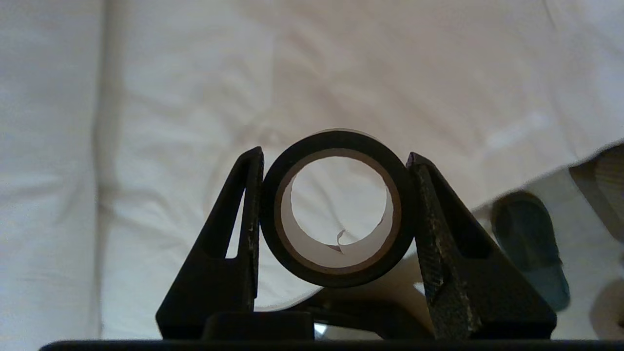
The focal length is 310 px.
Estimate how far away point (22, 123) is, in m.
0.183
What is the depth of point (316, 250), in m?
0.130
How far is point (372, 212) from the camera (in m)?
0.214
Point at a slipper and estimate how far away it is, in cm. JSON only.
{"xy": [523, 229], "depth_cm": 61.2}
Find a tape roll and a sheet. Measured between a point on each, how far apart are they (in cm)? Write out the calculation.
Tape roll: pixel (334, 266), depth ~ 11.8 cm
Sheet: pixel (477, 81), depth ~ 18.0 cm
Difference in the image plane ~ 12.5 cm
Depth difference = 18.0 - 11.8 = 6.2 cm
Total distance = sqrt(difference in the image plane**2 + depth difference**2) = sqrt(12.5**2 + 6.2**2) = 14.0 cm
